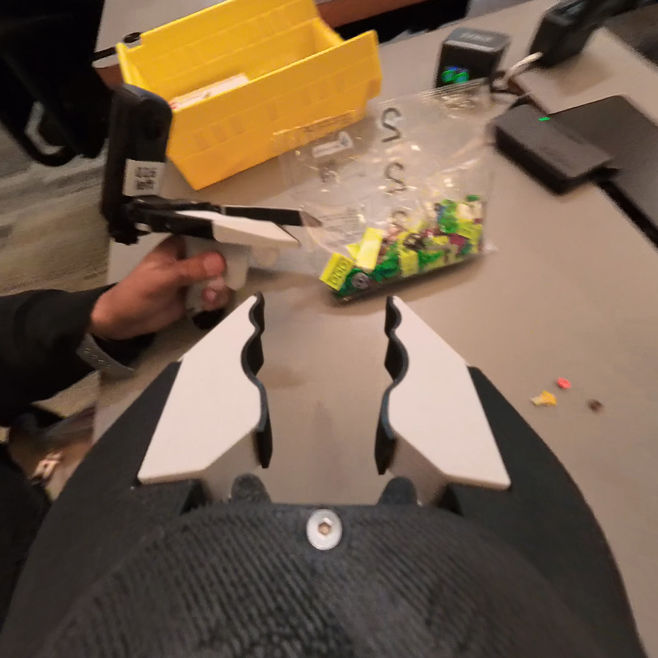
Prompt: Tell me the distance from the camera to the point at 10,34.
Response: Looks like 566 millimeters.

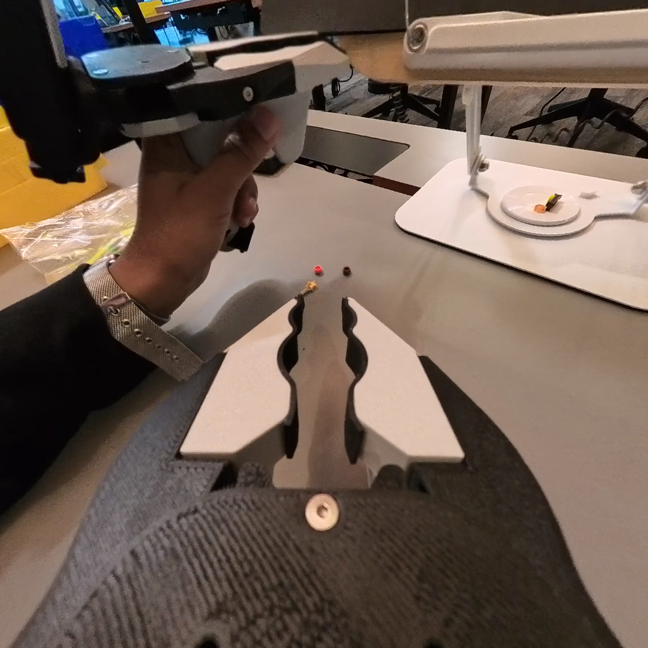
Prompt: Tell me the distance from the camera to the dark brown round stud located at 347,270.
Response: Looks like 248 millimeters.

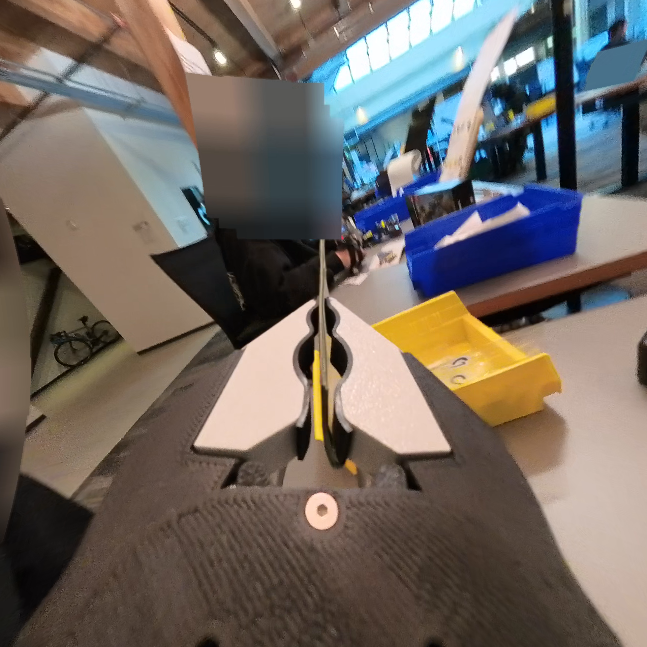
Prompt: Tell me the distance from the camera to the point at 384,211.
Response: Looks like 1268 millimeters.

